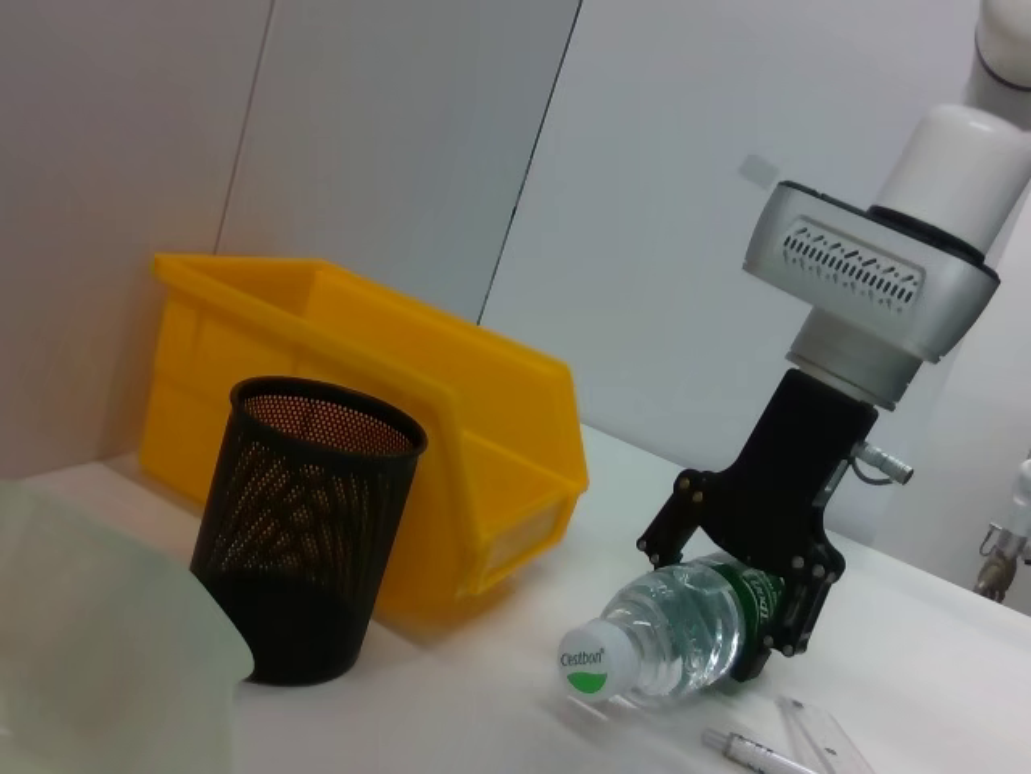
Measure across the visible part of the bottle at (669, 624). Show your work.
Actual span: about 5.6 cm
Edges: (646, 574), (698, 688)
Span in the image = sqrt((698 - 646)^2 + (688 - 574)^2) = 125 px
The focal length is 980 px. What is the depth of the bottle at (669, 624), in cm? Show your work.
Distance from the camera = focal length * actual span / span in the image = 980 * 5.6 / 125 = 43.9 cm
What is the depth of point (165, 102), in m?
0.477
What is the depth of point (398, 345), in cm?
58.4
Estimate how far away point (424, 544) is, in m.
0.447
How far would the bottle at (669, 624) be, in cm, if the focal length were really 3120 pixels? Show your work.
Distance from the camera = focal length * actual span / span in the image = 3120 * 5.6 / 125 = 139.8 cm
